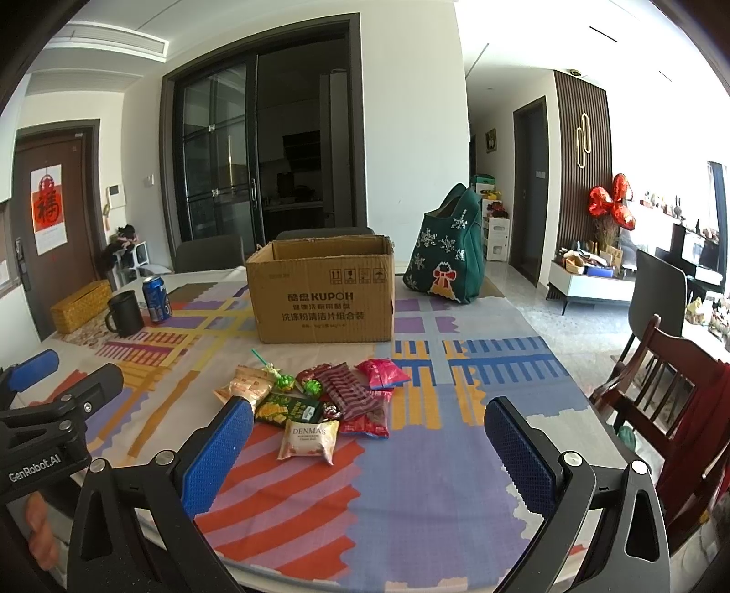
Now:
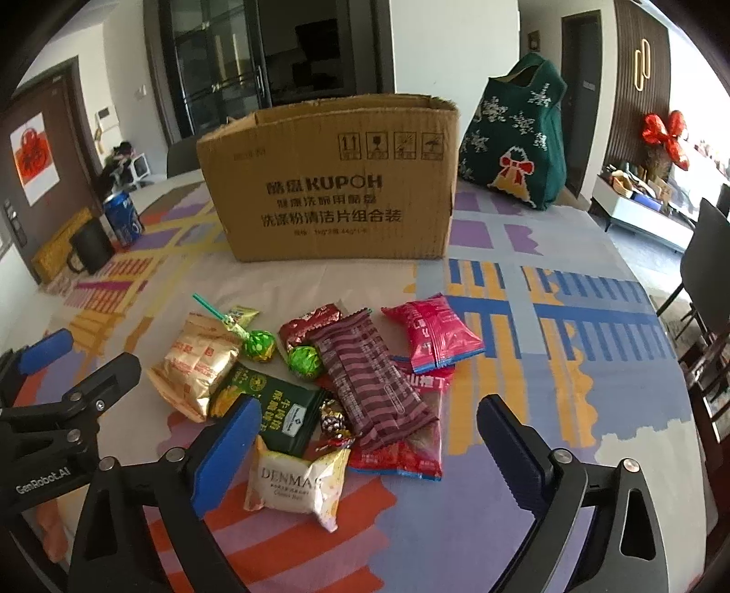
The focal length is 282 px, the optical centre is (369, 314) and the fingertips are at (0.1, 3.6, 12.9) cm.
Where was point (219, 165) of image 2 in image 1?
[259, 279]
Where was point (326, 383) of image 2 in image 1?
[325, 398]
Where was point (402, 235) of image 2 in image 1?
[365, 327]
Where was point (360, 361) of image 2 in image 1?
[343, 384]
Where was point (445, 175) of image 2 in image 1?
[387, 291]
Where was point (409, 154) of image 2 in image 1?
[367, 280]
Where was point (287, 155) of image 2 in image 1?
[302, 279]
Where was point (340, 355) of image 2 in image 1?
[332, 382]
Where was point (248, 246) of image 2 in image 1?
[270, 332]
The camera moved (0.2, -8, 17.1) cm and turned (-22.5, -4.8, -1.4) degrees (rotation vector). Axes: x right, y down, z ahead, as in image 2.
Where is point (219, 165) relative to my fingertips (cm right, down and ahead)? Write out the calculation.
Match in image 1: (259, 279)
Lens distortion: too large to triangulate
Estimated depth ≈ 20.3 cm
Right of the camera ≈ -13.6 cm
Down from the camera ≈ -13.5 cm
From the fingertips = (right, down, depth) - fingertips = (-13.6, -13.5, 20.3) - (0.1, 3.6, 12.9) = (-13.7, -17.1, 7.4) cm
Would the fingertips close on that exact spot? no
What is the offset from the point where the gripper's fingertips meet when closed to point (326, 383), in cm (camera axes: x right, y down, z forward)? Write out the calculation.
Match in image 1: (325, 398)
Lens distortion: small
Corrected for the turn = (325, 398) rotated by (22.5, 4.8, 1.4) degrees = (350, 284)
Parallax in y = 284 - 383 = -99 px
Pixels from centre = 284 - 314 = -30 px
Depth = (focal length × move down - pixels from centre × move ahead) / parallax = (282 × (-8) - (-30) × 17.1) / (-99) = (-2256 - (-513)) / (-99) = -1743 / (-99) = 17.6 cm
Right of the camera ≈ -2.7 cm
Down from the camera ≈ 4.5 cm
From the fingertips = (right, down, depth) - fingertips = (-2.7, 4.5, 17.6) - (0.1, 3.6, 12.9) = (-2.8, 0.9, 4.7) cm
Would the fingertips close on that exact spot? no
